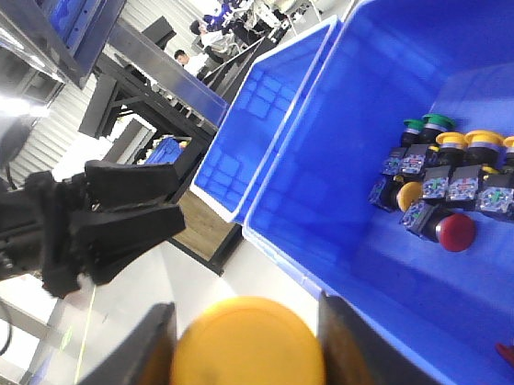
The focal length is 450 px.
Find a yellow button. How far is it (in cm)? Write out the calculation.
Pixel: (248, 372)
Edge pixels: (172, 368), (324, 368)
Apparent size = 324 - 172 = 152 px
Real size ~ 3.4 cm
Distance = focal length * real size / apparent size = 450 * 3.4 / 152 = 10.1 cm
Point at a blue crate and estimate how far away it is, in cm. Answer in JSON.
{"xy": [279, 80], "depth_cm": 98.1}
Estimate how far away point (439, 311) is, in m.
0.451
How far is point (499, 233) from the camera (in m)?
0.423
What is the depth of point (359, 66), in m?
0.581
